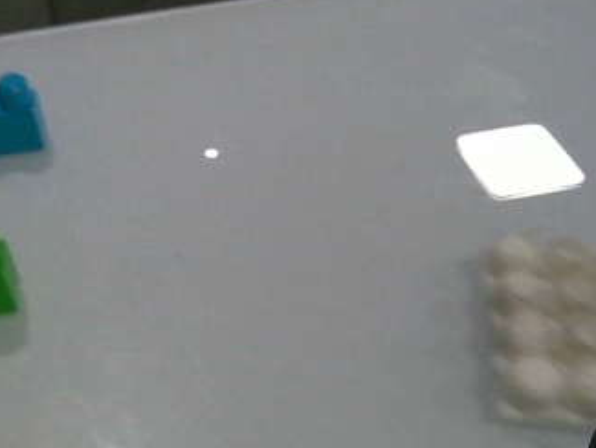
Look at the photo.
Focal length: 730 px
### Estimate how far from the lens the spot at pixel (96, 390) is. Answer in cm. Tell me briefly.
41.0cm from the camera.

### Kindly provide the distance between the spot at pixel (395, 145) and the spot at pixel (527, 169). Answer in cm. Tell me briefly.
Straight line: 9.9cm.

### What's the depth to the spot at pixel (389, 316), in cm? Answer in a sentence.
It's about 45.9cm away.

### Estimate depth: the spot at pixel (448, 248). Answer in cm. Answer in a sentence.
Its depth is about 50.6cm.

